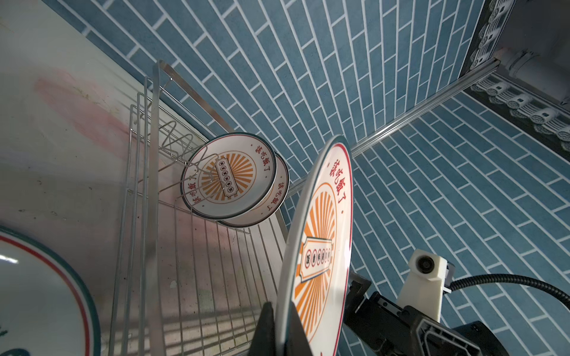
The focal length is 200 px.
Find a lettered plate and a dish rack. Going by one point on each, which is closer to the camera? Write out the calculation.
Lettered plate: pixel (228, 174), depth ≈ 38.1 cm
Dish rack: pixel (196, 273), depth ≈ 32.3 cm
Compare the depths: 32.3 < 38.1
Closer: dish rack
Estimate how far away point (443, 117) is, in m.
0.771
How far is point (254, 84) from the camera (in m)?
0.540
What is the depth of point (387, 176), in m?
0.796
